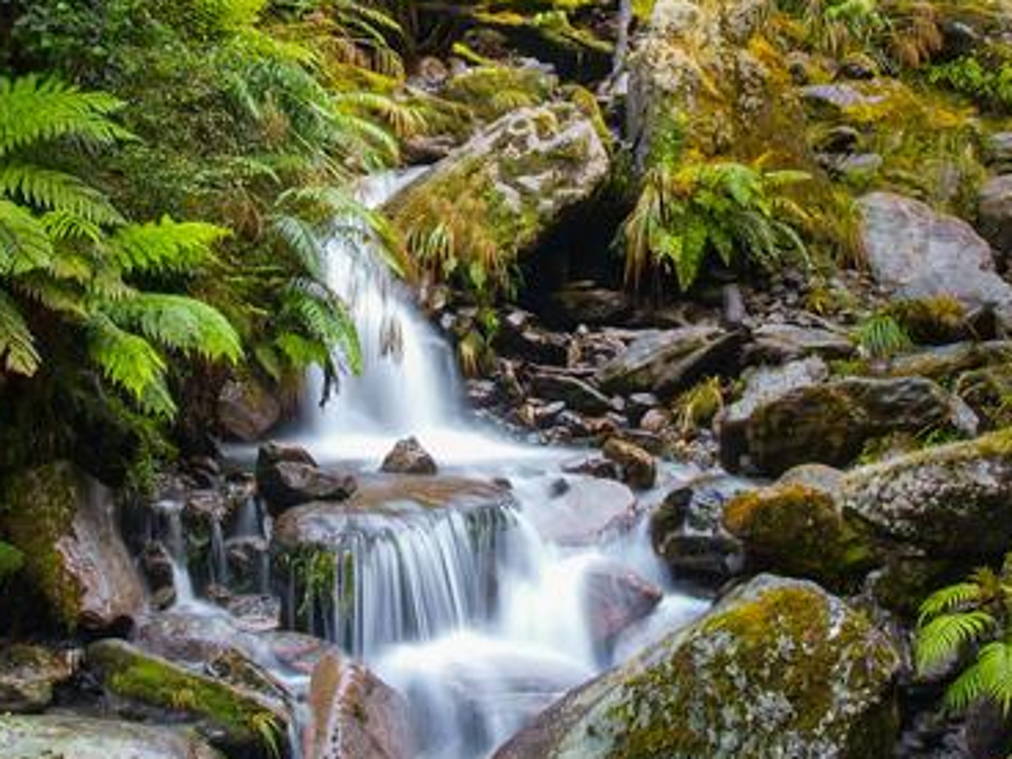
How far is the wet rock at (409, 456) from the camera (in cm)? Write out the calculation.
Endpoints: (380, 464), (438, 464)
Physical span ~ 31.8 cm
Span in the image = 438 - 380 = 58 px
Focal length ~ 1400 px
Depth = focal length * physical span / span in the image = 1400 * 31.8 / 58 = 767.6 cm
